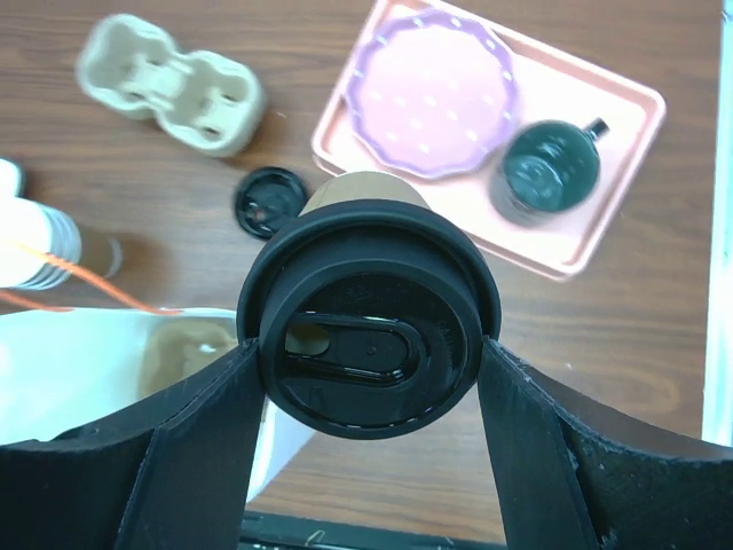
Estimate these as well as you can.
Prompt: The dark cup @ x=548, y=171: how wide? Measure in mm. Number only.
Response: 97

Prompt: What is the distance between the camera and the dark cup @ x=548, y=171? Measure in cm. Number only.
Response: 45.2

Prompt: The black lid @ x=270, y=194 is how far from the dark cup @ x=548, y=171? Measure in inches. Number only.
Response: 12.5

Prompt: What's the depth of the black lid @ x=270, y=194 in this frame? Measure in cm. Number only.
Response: 55.0

